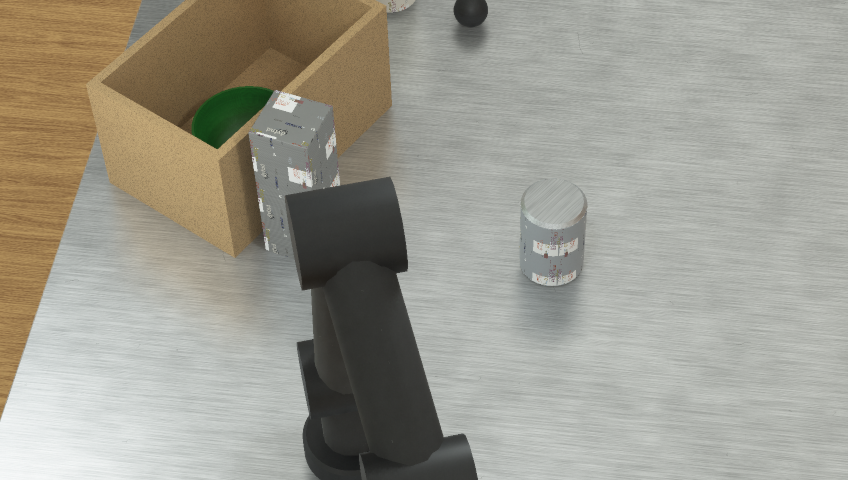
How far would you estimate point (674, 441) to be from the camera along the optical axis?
6.382 feet

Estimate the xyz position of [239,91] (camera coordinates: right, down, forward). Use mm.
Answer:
(-225, -181, 2220)

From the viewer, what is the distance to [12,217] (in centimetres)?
300.4

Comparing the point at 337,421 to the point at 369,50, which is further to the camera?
the point at 369,50

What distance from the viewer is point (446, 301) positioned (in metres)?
2.072

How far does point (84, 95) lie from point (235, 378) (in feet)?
4.239

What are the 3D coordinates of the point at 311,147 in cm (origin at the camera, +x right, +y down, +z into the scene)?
(-12.1, -10.0, 196.2)

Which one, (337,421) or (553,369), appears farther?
(553,369)

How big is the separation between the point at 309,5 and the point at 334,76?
0.144 metres

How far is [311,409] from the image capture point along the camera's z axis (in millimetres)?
1807

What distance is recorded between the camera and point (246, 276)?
2103mm

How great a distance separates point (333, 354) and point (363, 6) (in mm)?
592

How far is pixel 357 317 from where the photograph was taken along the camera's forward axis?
145.9cm

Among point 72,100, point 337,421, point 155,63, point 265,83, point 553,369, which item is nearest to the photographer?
point 337,421

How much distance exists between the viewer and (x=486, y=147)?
87.40 inches

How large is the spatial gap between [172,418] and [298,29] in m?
0.551

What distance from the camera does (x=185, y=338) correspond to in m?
2.049

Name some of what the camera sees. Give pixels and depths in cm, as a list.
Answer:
- ball [470, 12]: 232.0 cm
